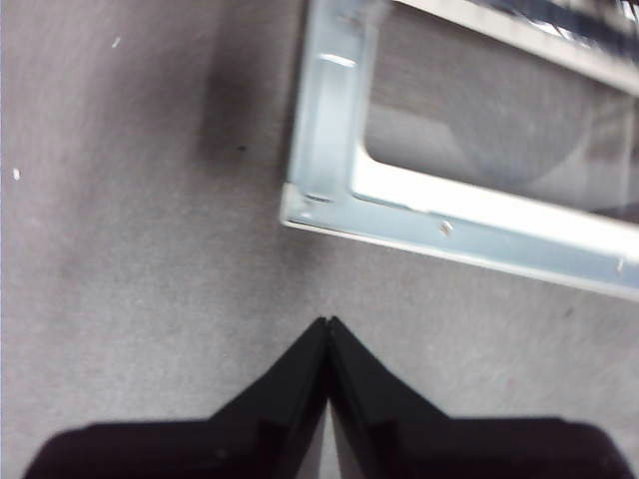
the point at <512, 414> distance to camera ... 28.9 centimeters.
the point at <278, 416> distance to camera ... 8.0 centimeters.
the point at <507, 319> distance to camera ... 29.3 centimeters.
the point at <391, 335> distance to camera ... 26.5 centimeters.
